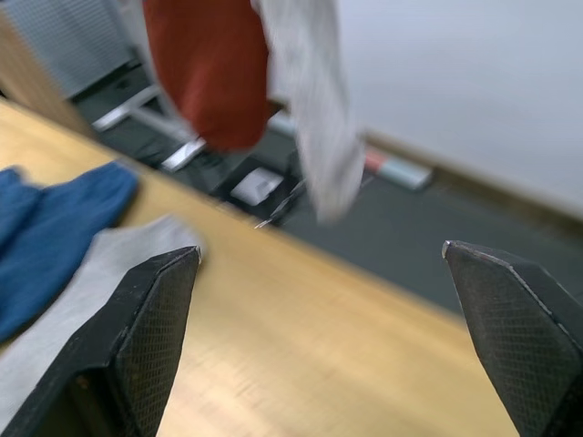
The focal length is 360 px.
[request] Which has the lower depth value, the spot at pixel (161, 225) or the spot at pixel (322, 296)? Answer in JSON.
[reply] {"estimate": "spot at pixel (322, 296)"}
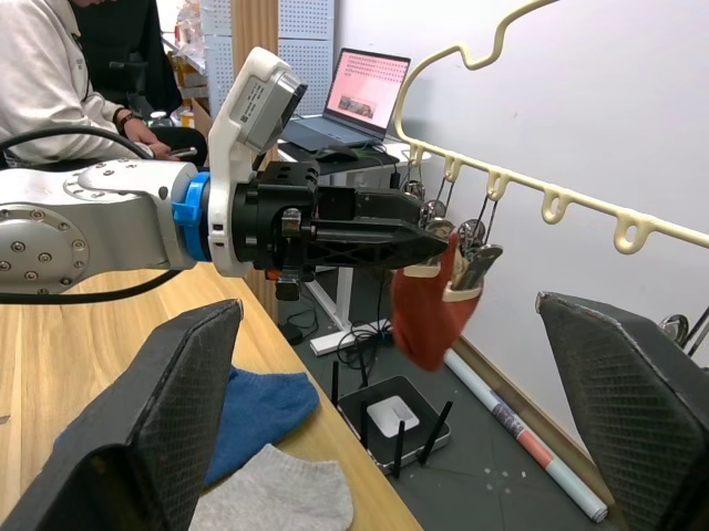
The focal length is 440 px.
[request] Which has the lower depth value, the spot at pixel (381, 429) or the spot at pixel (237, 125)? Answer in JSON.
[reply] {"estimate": "spot at pixel (237, 125)"}
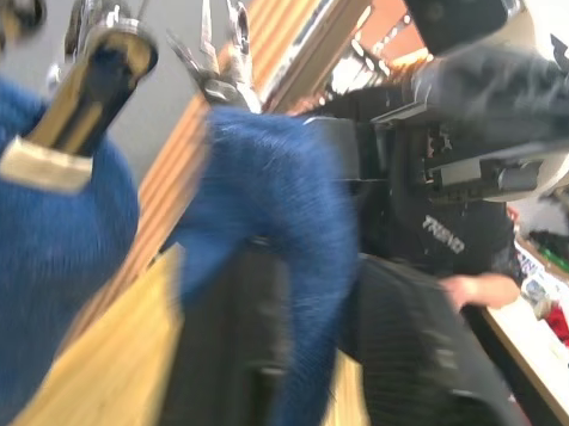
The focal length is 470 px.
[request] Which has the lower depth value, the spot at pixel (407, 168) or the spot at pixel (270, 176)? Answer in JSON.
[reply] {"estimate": "spot at pixel (270, 176)"}
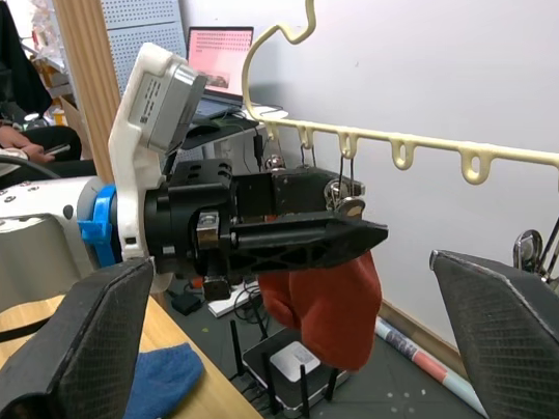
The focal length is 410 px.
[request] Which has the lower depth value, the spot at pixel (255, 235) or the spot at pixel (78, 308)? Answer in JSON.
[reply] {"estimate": "spot at pixel (78, 308)"}
